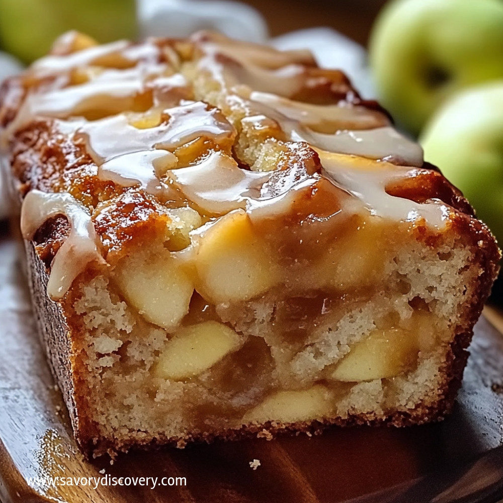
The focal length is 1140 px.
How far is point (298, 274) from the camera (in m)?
0.32
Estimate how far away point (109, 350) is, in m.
0.31
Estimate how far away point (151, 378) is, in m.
0.32
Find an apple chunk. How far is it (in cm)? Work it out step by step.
Location: (233, 261)
Opposite edges: (225, 216), (240, 299)
Apparent size = sqrt((240 - 225)**2 + (299 - 216)**2) = 84 px
Actual size ~ 2.3 cm
Depth = focal length * actual size / apparent size = 1140 * 2.3 / 84 = 31.2 cm
